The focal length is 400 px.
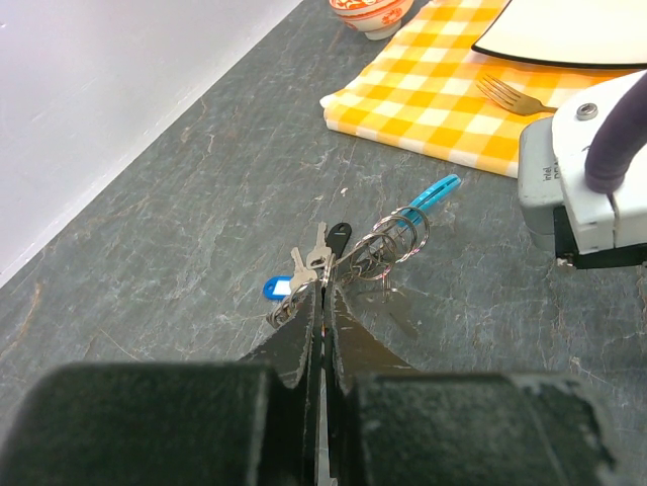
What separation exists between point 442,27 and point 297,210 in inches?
11.61

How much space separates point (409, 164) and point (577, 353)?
0.686 ft

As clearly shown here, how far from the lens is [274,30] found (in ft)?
2.140

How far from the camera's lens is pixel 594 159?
9.2cm

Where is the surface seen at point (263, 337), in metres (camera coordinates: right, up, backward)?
(-0.053, -0.075, -0.319)

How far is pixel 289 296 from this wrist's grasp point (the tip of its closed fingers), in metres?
0.175

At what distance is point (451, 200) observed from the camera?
0.331m

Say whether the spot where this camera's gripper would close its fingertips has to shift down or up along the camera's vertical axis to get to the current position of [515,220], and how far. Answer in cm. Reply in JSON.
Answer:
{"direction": "up", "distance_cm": 3.7}

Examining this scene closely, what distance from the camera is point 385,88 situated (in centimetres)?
44.2

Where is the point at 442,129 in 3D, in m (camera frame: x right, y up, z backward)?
(0.106, 0.108, -0.371)

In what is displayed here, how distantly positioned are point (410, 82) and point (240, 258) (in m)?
0.265

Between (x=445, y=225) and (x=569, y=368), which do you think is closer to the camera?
(x=569, y=368)

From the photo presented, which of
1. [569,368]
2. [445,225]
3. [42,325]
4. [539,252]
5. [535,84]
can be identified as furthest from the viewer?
[42,325]

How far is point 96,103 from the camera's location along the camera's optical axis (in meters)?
0.534

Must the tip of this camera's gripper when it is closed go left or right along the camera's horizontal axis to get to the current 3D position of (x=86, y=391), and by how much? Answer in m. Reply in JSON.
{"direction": "left", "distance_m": 0.018}

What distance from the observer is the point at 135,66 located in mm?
555

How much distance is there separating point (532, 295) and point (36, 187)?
58.4 cm

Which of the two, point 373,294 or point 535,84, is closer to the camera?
point 373,294

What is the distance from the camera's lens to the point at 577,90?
344mm

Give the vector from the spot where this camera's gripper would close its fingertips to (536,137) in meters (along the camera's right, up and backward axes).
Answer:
(0.067, 0.052, 0.026)

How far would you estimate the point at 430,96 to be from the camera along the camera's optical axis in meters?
0.408

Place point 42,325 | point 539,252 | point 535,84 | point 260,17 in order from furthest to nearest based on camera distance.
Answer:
point 260,17, point 42,325, point 535,84, point 539,252

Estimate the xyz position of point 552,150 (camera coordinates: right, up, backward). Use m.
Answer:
(0.067, 0.028, -0.117)

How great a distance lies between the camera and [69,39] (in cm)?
49.0

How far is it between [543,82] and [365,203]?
201mm

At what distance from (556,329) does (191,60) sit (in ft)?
2.005
